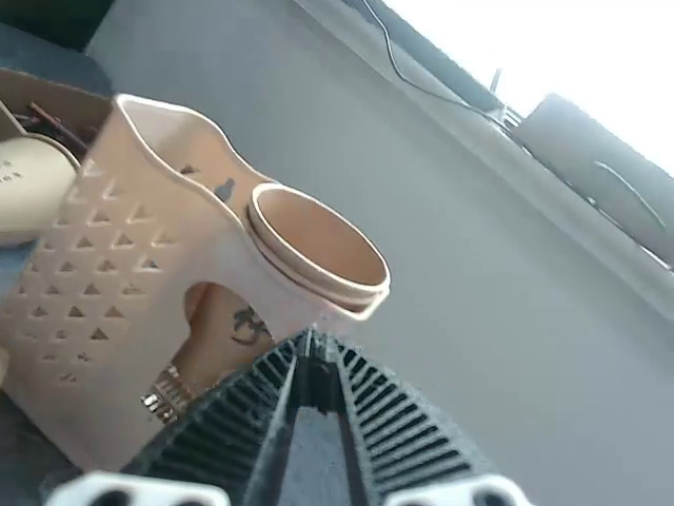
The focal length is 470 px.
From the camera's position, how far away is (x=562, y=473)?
0.445 m

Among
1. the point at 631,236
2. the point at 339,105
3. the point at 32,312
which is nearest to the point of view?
the point at 32,312

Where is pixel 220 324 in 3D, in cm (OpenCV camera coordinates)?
(-5.6, 3.0, 20.5)

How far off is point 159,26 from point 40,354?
525 mm

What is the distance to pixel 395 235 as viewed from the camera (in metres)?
0.499

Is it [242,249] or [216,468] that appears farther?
[242,249]

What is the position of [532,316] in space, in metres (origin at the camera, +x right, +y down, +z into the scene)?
(0.172, 0.059, 0.449)

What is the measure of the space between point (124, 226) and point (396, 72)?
1.117 feet

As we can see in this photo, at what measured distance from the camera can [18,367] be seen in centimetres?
23.1

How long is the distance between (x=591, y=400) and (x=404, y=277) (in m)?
0.204

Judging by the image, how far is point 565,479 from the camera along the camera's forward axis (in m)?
0.445

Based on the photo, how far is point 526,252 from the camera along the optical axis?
1.466 feet

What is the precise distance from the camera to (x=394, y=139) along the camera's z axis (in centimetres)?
49.5

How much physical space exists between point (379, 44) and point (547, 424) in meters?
0.397

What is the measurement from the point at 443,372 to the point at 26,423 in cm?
35.8

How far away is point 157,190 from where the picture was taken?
0.193m

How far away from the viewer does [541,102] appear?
1.362 feet

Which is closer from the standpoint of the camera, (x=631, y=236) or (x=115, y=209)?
(x=115, y=209)

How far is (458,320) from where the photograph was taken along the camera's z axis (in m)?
0.476

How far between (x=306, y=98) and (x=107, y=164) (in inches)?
14.44

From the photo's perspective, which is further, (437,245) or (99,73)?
(99,73)

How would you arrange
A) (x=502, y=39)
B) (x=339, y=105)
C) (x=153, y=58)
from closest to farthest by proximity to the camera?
(x=339, y=105), (x=153, y=58), (x=502, y=39)

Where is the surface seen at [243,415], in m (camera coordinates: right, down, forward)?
(-0.021, 0.032, 0.095)
